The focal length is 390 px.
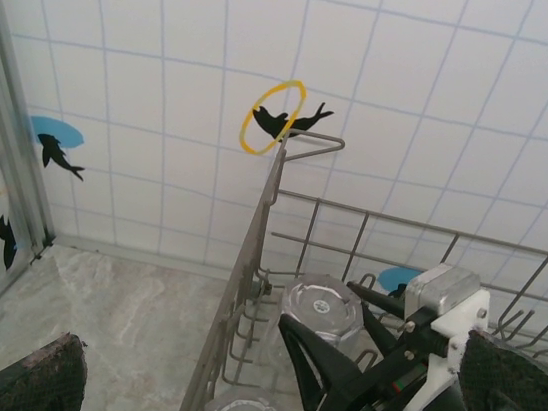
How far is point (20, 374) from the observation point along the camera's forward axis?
0.070 metres

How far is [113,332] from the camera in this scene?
1.532 ft

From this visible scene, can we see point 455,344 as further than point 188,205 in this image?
No

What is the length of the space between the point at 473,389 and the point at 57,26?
20.22 inches

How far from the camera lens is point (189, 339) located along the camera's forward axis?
476mm

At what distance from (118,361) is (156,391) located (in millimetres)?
59

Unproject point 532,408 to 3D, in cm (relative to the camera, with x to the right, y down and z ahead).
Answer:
(4.7, 3.7, 7.0)

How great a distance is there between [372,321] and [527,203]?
0.306 metres

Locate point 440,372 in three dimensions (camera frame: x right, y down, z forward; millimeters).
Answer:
(90, 90, 208)

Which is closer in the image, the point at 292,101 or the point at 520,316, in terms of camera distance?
the point at 292,101

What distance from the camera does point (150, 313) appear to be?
49.9cm

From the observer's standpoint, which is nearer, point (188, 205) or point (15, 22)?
point (15, 22)

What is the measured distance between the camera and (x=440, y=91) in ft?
1.409

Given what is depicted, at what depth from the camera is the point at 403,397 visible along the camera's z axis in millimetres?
220

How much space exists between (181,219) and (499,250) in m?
0.445

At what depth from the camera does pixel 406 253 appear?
21.74 inches

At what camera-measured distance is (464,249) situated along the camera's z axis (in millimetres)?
537

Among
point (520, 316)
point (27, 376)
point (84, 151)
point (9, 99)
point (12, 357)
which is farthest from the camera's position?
point (520, 316)

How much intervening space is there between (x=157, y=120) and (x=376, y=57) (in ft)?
0.877

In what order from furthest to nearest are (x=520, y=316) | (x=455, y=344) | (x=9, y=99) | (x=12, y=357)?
(x=520, y=316) → (x=9, y=99) → (x=12, y=357) → (x=455, y=344)

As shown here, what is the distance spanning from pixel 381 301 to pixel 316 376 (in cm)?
7.6

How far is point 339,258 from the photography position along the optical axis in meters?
0.574

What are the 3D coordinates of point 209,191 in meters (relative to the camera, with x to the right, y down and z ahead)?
(-0.088, -0.019, 0.538)
